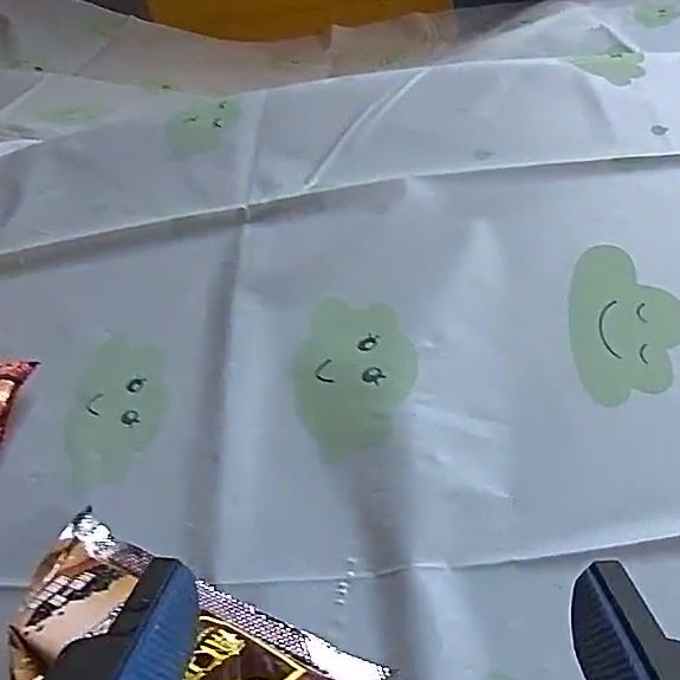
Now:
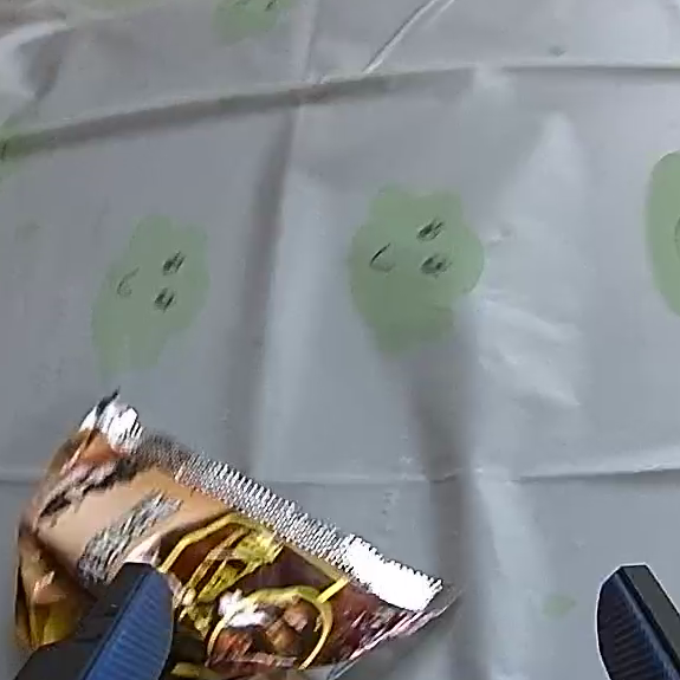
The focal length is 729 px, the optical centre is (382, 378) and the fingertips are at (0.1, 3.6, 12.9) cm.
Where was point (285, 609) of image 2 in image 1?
out of view
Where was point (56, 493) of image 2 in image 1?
[41, 601]
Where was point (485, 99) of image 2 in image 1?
[416, 209]
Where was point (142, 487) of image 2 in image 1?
[118, 594]
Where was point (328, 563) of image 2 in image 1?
[287, 654]
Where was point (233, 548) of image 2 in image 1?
[202, 643]
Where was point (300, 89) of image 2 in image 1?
[245, 209]
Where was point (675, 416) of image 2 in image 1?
[601, 499]
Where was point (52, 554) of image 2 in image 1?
[40, 656]
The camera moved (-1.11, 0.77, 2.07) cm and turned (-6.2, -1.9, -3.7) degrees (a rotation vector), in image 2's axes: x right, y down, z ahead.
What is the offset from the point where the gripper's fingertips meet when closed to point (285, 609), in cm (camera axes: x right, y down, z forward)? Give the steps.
Match in image 1: out of view, so can't triangulate
Estimated depth ≈ 16.1 cm
Right of the camera ≈ -2.2 cm
Down from the camera ≈ 5.3 cm
From the fingertips = (right, down, depth) - fingertips = (-2.2, 5.3, 16.1) - (0.1, 3.6, 12.9) = (-2.3, 1.7, 3.2) cm
Between the fingers? no
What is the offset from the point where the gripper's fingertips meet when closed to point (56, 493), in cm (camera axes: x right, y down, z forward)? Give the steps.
Match in image 1: (41, 601)
Lens distortion: too large to triangulate
Estimated depth ≈ 18.3 cm
Right of the camera ≈ -8.9 cm
Down from the camera ≈ 3.1 cm
From the fingertips = (right, down, depth) - fingertips = (-8.9, 3.1, 18.3) - (0.1, 3.6, 12.9) = (-9.0, -0.5, 5.4) cm
Between the fingers? no
